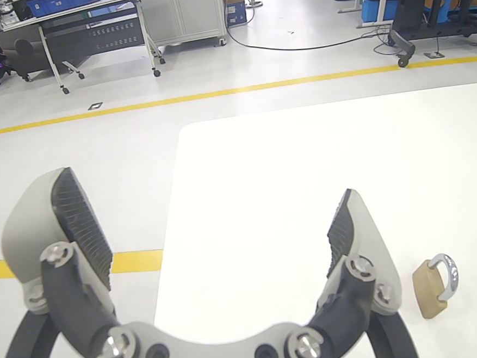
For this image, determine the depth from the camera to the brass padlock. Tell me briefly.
The depth is 0.236 metres.
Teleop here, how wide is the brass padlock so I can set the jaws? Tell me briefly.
Around 0.041 metres, I'd say.
